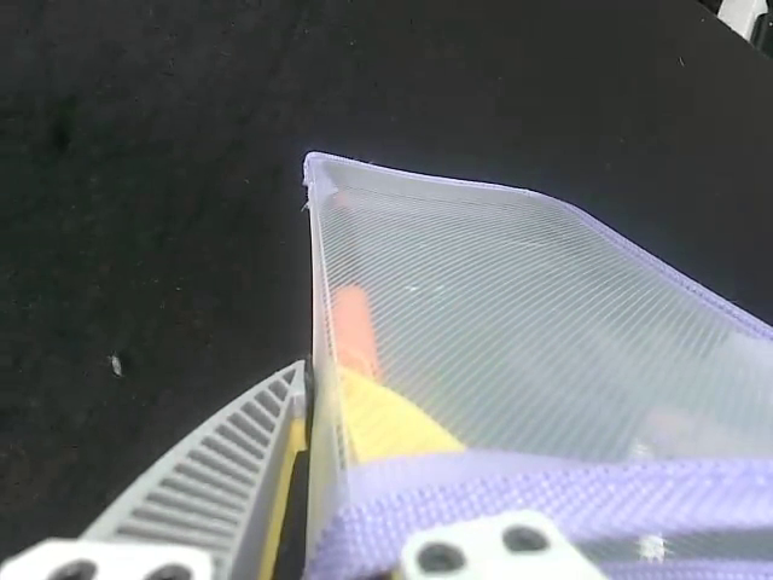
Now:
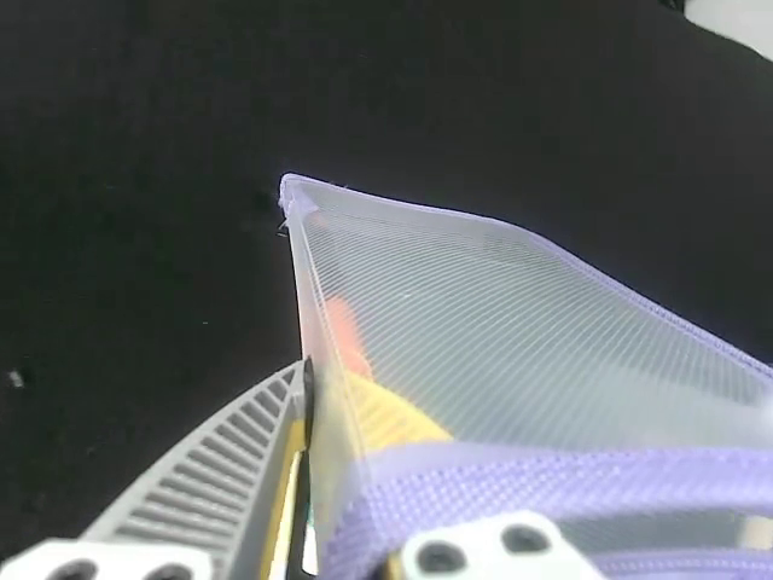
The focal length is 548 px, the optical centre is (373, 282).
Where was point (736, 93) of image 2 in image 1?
out of view
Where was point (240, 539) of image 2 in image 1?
on the gripper
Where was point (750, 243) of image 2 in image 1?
out of view
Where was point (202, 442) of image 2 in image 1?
on the gripper
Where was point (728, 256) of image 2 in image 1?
out of view
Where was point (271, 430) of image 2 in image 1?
on the gripper
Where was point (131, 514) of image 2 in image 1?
on the gripper
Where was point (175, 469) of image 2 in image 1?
on the gripper
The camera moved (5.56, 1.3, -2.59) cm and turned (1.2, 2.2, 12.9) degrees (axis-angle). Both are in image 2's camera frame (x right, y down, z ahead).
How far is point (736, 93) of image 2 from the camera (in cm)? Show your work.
In image 1: out of view, so can't triangulate
Depth ~ 37.5 cm
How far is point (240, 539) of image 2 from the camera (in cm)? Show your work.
In image 1: it moves with the camera, so can't triangulate
Depth ~ 7.8 cm
